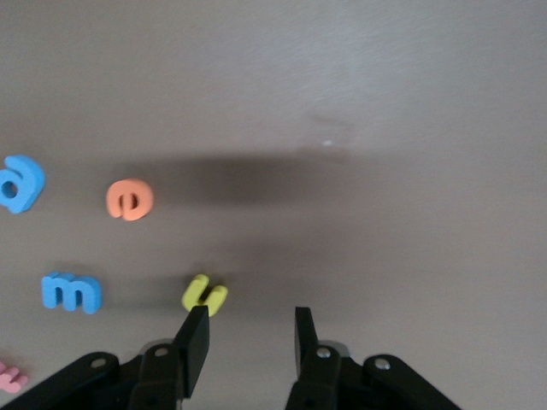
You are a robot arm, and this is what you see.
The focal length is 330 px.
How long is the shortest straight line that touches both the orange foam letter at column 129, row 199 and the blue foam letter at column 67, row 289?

5.2 centimeters.

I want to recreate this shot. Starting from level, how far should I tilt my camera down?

75 deg.

